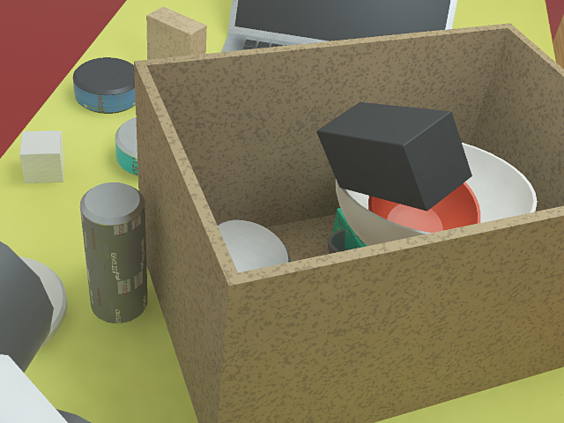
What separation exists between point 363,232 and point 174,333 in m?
0.189

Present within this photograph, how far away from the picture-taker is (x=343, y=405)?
23.37 inches

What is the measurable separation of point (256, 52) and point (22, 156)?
11.96 inches

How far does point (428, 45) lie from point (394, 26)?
38.0cm

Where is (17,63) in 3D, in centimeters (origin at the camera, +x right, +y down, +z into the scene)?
(-86.9, -48.4, 241.0)

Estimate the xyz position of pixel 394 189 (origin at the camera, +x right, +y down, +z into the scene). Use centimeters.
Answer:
(8.7, -1.7, 56.9)

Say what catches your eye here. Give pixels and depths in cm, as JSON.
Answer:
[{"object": "box", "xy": [397, 153], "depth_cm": 53.8}, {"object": "cube", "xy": [42, 157], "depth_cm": 79.3}, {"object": "can", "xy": [115, 251], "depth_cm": 61.6}]

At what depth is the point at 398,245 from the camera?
1.580 ft

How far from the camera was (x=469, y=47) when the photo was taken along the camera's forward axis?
72.8cm

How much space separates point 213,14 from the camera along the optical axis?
1146mm

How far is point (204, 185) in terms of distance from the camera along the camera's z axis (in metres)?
0.724

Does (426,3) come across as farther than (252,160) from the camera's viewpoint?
Yes

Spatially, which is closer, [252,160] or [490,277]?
[490,277]

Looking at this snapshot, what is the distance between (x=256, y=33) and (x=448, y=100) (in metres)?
0.407

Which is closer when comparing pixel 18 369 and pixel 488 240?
pixel 18 369

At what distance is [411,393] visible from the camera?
623mm

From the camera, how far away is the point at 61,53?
2484 mm

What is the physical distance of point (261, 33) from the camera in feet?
3.553
